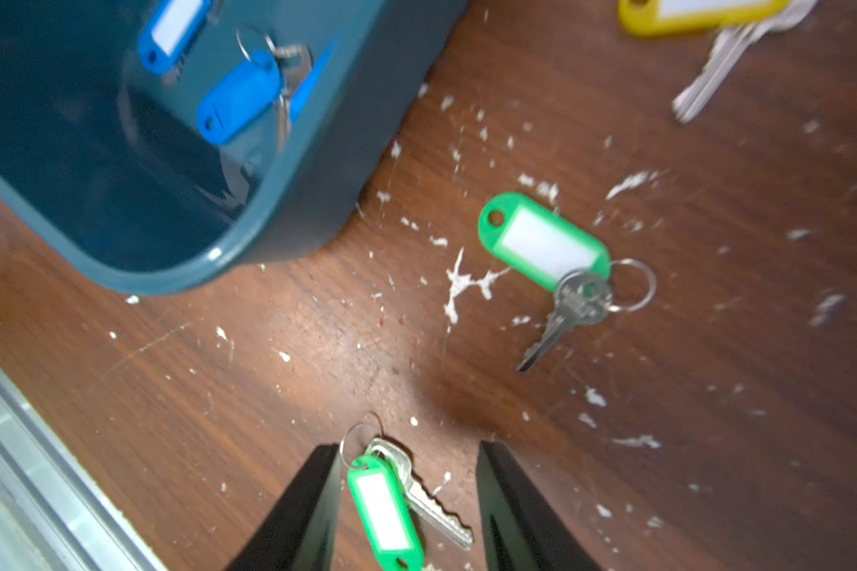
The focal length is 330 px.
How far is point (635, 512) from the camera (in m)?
0.115
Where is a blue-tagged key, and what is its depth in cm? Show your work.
Position in the image: (245, 93)
Edge pixels: (201, 133), (278, 64)
Apparent span = √((278 − 201)² + (133 − 64)²) = 103 px
Physical span ≈ 4.8 cm
Depth = focal length × physical span / apparent span = 330 × 4.8 / 103 = 15.4 cm
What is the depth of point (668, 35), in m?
0.113
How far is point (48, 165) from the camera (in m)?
0.115
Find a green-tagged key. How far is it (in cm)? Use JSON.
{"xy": [374, 482], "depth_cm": 13.6}
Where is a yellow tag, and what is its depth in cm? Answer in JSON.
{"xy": [666, 4], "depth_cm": 10.9}
